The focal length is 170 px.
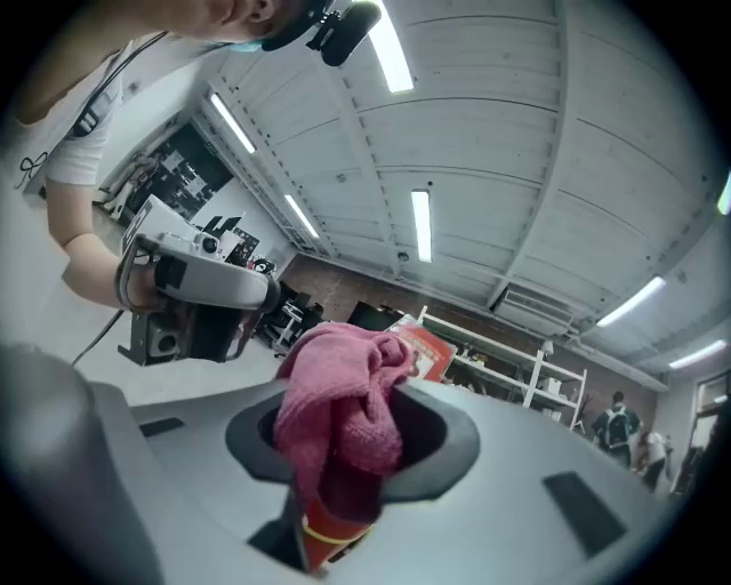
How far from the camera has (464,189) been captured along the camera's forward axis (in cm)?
171.6

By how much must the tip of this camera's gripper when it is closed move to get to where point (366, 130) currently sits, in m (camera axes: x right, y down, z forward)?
(0.055, -2.020, 1.560)

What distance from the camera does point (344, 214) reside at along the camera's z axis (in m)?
3.401

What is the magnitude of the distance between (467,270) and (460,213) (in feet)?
3.969

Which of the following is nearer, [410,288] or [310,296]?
[410,288]

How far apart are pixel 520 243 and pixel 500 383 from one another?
2131 millimetres

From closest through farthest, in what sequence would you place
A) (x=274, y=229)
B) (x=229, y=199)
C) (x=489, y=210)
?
(x=489, y=210), (x=229, y=199), (x=274, y=229)

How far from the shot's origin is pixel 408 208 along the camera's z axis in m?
2.456

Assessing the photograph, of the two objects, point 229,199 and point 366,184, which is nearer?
point 366,184

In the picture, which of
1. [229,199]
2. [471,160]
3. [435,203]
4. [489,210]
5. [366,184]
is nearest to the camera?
[471,160]

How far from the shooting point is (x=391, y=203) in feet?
8.384

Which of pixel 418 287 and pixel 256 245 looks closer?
pixel 256 245

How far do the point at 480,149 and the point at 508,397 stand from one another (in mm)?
3554

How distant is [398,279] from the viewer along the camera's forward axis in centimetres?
407.5

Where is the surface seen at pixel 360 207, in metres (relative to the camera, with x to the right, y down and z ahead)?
(-0.033, -1.539, 2.993)

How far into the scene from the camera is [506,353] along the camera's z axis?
2203mm

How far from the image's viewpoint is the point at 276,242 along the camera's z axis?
515.6cm

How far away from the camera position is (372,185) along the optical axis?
2251 mm

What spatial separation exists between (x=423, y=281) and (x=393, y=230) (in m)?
1.462

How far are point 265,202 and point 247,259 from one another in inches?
155.20

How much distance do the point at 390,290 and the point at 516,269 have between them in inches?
103.13

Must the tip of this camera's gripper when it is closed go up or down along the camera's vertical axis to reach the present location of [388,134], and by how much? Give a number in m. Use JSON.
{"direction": "up", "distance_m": 1.880}

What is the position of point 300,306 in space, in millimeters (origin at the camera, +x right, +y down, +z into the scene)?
(-1646, 429, 4482)

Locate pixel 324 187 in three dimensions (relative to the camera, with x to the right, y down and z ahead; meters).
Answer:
(-0.709, -1.966, 2.971)

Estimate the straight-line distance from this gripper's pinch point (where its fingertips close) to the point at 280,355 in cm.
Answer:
348.3

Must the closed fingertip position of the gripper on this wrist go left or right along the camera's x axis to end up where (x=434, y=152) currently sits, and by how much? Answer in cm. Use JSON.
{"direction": "right", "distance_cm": 81.5}

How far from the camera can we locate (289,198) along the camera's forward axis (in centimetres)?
332.7
